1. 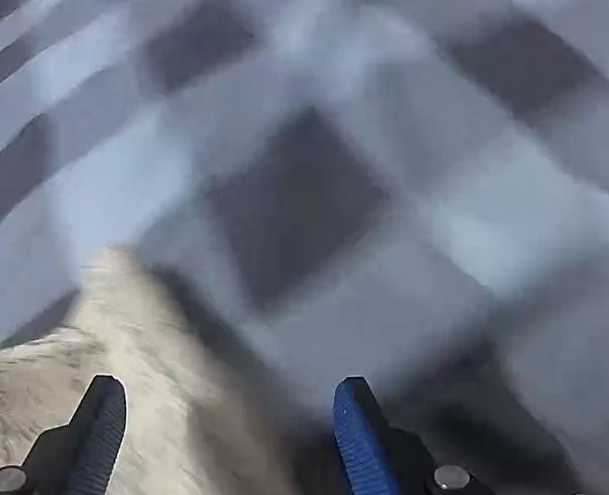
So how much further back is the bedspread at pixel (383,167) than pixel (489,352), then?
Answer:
Approximately 0.05 m.
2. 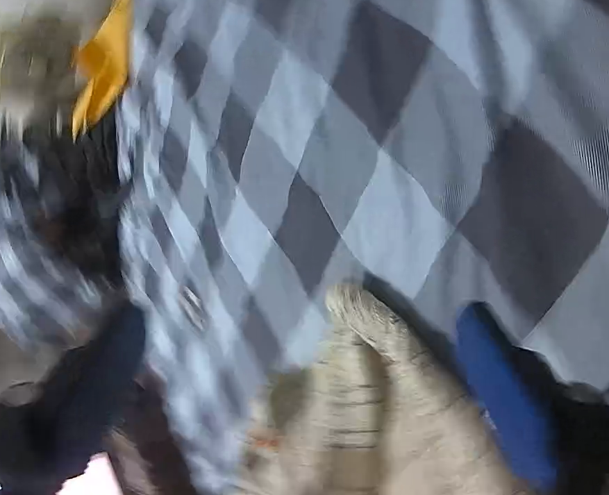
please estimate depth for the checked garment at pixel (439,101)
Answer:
Close to 0.20 m.
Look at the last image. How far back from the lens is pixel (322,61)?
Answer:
Approximately 0.27 m.
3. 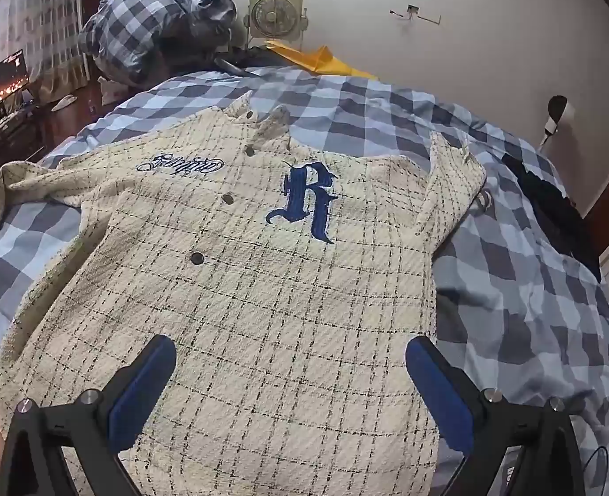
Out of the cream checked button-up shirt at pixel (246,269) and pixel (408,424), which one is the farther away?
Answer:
The cream checked button-up shirt at pixel (246,269) is more distant.
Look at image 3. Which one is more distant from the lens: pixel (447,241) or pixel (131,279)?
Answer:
Pixel (447,241) is the farther one.
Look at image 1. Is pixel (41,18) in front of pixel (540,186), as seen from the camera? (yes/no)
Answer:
No
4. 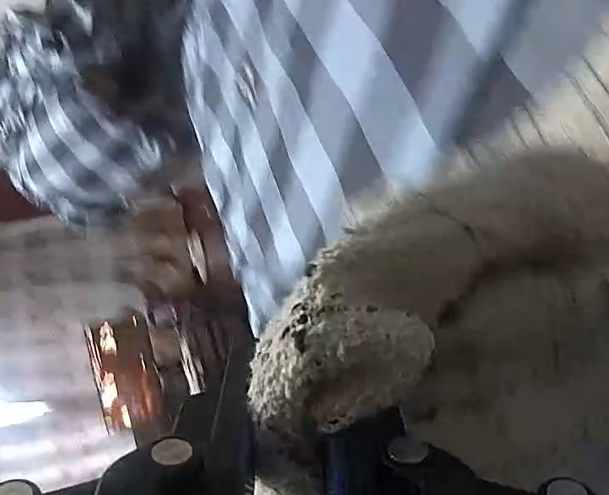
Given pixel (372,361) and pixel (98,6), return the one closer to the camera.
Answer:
I'd say pixel (372,361).
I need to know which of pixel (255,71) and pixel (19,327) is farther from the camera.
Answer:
Pixel (19,327), by depth.
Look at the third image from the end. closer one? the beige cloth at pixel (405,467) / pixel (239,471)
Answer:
the beige cloth at pixel (405,467)
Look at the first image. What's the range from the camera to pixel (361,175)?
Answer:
Around 0.22 m.
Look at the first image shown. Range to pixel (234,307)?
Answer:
It's 0.20 m away.
